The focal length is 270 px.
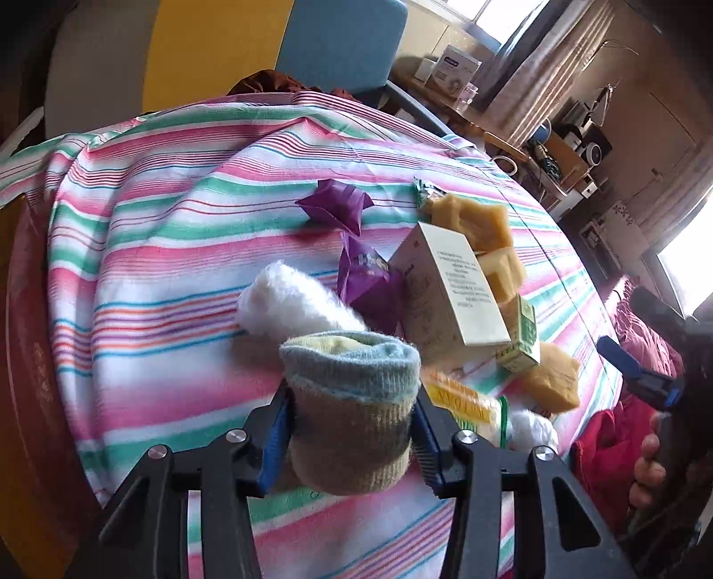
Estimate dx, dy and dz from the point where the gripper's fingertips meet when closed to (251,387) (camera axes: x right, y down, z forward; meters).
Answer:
(-0.054, 0.007, 0.007)

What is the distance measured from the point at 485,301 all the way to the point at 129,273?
23.0 cm

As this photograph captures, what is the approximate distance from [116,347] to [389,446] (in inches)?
5.62

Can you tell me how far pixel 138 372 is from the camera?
0.110 metres

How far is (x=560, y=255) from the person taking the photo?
1.432ft

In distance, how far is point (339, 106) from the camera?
305mm

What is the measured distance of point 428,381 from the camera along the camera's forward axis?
159 mm

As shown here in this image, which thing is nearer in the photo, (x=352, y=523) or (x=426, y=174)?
(x=352, y=523)

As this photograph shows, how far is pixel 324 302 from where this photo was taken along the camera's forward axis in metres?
0.140

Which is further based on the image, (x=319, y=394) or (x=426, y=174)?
(x=426, y=174)

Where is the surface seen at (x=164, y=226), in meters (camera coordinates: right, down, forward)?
(-0.126, -0.057, 0.148)

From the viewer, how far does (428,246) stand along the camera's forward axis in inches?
6.92

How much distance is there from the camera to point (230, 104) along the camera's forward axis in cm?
21.5

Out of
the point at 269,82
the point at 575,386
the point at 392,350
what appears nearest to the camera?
the point at 392,350

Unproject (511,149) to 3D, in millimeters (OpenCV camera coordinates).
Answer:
(632, -634, 804)

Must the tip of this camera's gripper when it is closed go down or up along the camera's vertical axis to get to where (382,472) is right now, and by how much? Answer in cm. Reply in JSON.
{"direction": "down", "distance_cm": 2.6}

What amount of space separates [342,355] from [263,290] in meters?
0.067

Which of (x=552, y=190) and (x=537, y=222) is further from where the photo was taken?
(x=552, y=190)

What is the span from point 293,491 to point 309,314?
0.306 feet

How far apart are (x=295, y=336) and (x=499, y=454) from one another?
0.107 meters

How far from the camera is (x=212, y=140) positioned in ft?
0.710

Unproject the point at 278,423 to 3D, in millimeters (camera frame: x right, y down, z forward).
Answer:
(-24, 37, 82)

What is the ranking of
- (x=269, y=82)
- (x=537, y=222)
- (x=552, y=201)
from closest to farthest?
(x=269, y=82) → (x=537, y=222) → (x=552, y=201)

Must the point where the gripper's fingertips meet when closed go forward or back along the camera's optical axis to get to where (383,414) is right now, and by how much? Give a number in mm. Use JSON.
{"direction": "back", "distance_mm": 46}

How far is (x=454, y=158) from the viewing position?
52.0 centimetres

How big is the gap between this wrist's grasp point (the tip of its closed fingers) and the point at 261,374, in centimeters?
5.1

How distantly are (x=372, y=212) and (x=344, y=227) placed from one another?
0.063 m
